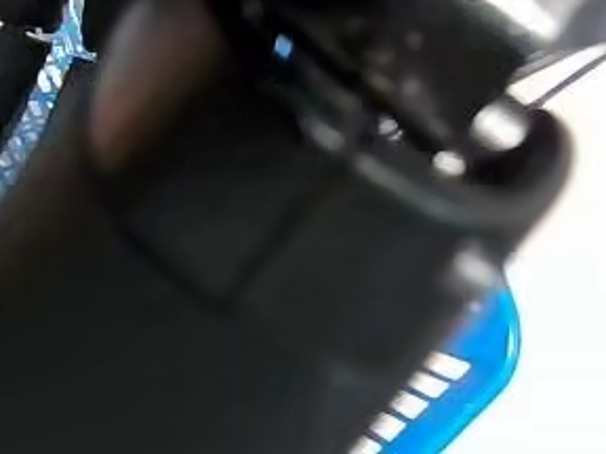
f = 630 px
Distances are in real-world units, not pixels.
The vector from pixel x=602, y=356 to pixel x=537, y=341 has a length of 10cm.
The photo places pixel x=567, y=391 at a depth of 76cm.
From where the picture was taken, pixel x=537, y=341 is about 73cm away.
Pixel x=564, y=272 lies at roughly 73cm from the camera.
